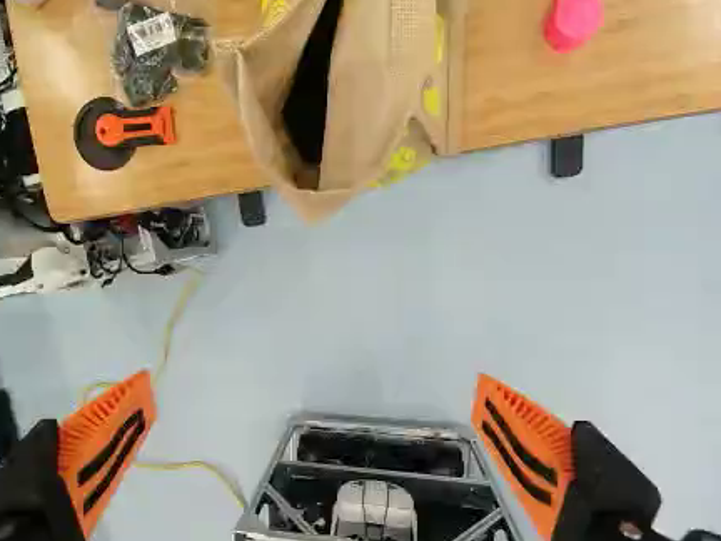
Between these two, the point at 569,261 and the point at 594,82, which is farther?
the point at 569,261

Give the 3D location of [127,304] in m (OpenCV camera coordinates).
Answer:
(-0.796, 0.115, 1.263)

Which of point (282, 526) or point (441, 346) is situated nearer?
point (282, 526)

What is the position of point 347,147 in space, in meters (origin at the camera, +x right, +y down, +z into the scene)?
(-0.009, -0.072, 0.240)

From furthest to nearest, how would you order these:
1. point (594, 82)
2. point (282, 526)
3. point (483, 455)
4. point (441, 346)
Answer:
point (441, 346)
point (483, 455)
point (282, 526)
point (594, 82)

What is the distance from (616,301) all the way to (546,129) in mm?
927

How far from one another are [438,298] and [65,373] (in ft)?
4.352

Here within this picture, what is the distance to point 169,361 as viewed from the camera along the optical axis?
127.4cm

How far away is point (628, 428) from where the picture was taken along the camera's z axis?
1.269 metres

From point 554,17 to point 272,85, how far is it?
0.363 metres

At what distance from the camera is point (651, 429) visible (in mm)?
1269

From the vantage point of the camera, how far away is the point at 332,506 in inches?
33.43

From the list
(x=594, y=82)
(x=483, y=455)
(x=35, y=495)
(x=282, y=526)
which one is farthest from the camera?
(x=483, y=455)

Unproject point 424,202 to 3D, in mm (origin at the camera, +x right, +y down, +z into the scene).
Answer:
(181, -196, 1212)

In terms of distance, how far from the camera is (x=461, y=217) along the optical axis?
121.4cm

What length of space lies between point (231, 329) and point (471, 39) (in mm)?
1049

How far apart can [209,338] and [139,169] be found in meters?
0.852

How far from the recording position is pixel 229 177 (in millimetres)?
517

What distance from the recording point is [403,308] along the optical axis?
4.065ft

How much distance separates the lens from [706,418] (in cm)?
126.3

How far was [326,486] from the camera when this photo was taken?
88.2 cm

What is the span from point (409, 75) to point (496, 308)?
42.83 inches

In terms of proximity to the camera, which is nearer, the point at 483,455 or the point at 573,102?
the point at 573,102
